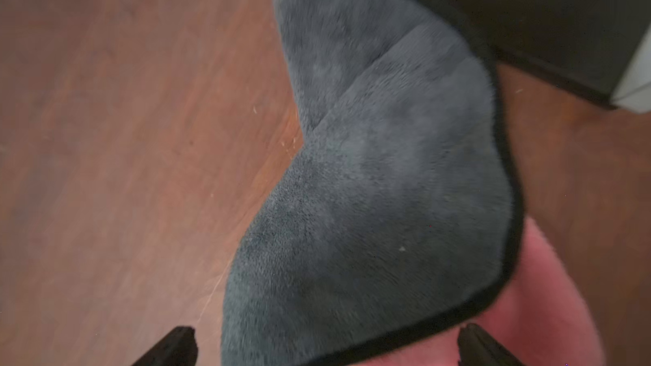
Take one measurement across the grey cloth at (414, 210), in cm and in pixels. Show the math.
Actual size ≈ 13.1 cm
Opposite edges: (275, 187), (521, 228)
Size in the image = √((521 − 275)² + (228 − 187)²) = 249 px
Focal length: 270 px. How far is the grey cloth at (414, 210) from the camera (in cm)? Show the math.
Depth = focal length × actual size / size in the image = 270 × 13.1 / 249 = 14.2 cm
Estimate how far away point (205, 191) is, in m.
0.180
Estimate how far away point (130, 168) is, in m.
0.191
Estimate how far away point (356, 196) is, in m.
0.147
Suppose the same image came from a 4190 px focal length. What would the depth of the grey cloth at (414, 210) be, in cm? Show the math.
Depth = focal length × actual size / size in the image = 4190 × 13.1 / 249 = 220.4 cm
